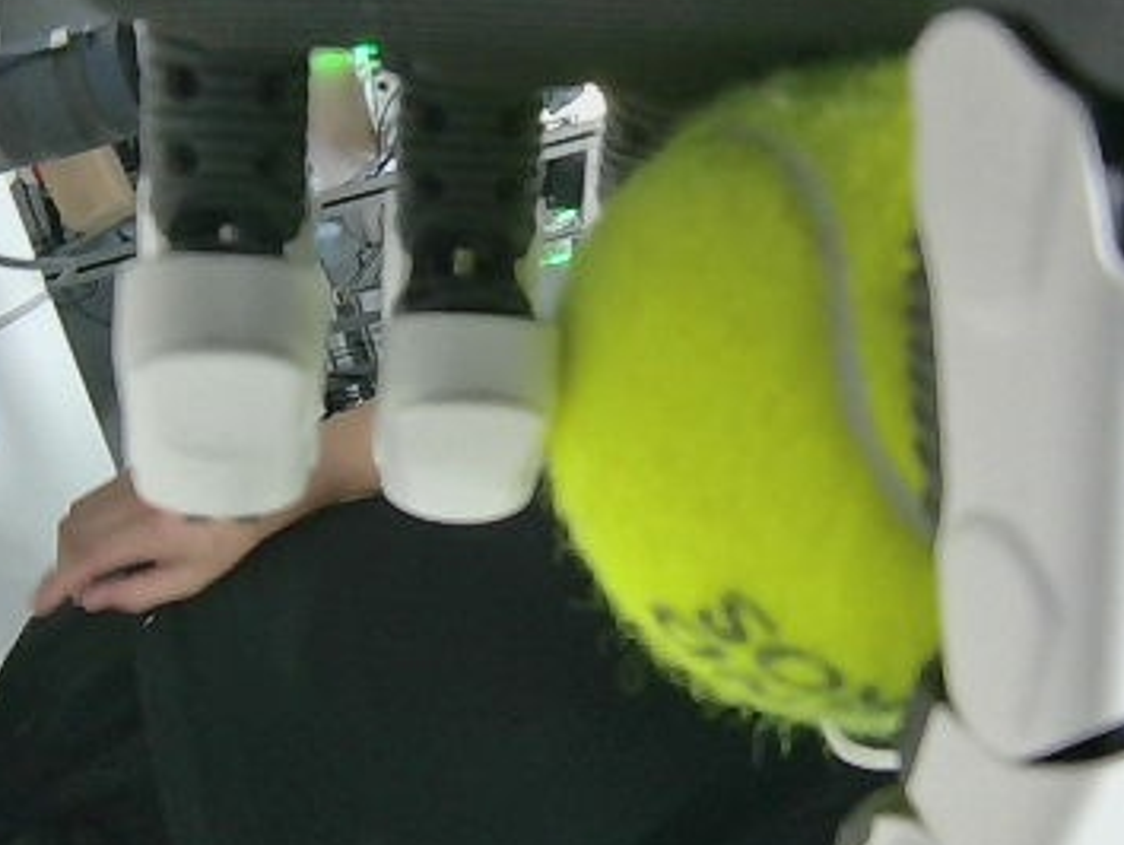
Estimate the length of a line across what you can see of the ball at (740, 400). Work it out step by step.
Real size ≈ 5.0 cm
Edges: (734, 93), (747, 709)
Size in the image = √((747 − 734)² + (709 − 93)²) = 616 px
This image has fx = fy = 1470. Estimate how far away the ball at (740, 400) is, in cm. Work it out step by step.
Depth = focal length × real size ÷ size in the image = 1470 × 5.0 ÷ 616 = 11.9 cm
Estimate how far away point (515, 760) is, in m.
0.88
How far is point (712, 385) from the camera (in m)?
0.11
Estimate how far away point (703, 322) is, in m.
0.11
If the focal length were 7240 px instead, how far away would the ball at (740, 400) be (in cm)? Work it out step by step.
Depth = focal length × real size ÷ size in the image = 7240 × 5.0 ÷ 616 = 58.8 cm
